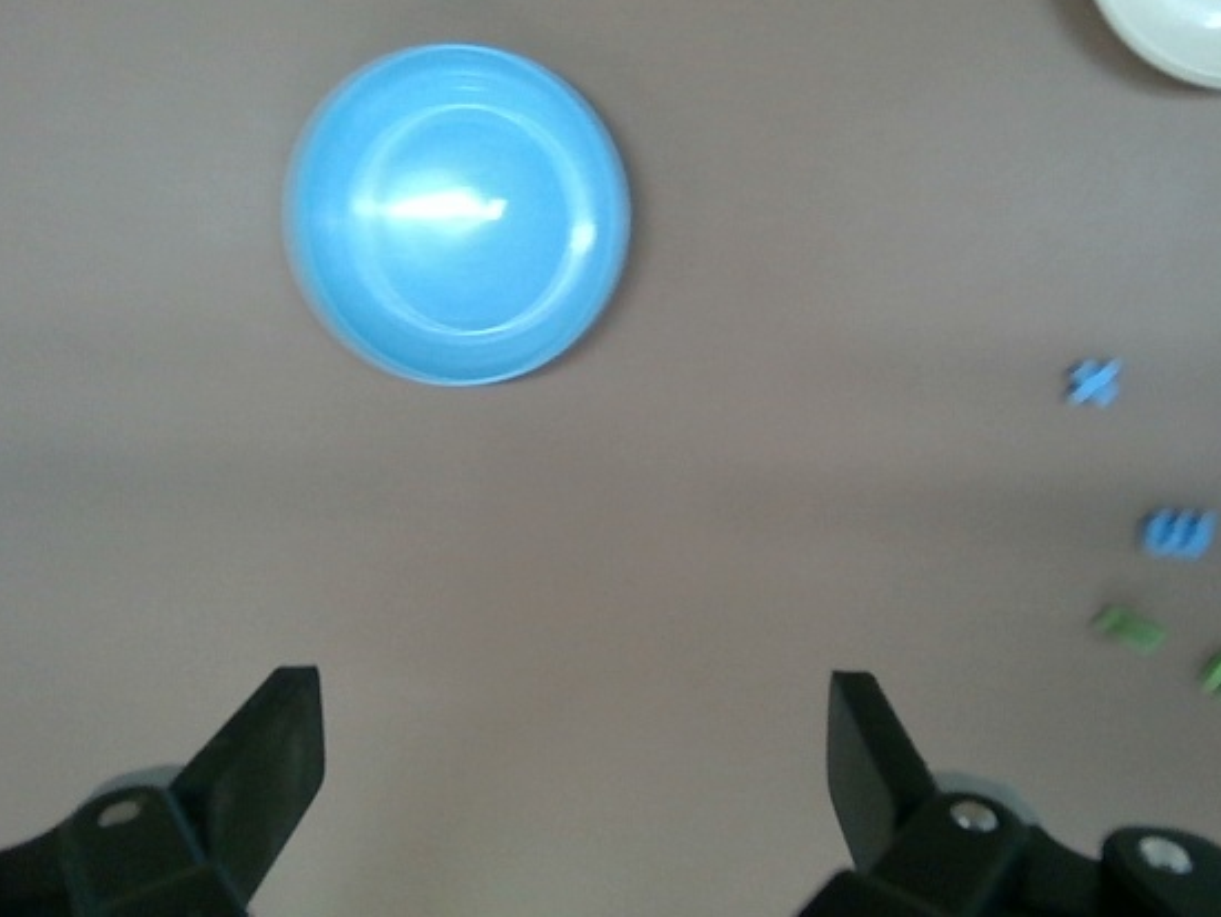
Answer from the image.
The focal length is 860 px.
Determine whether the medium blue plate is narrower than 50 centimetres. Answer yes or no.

Yes.

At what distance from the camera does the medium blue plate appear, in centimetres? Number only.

52.6

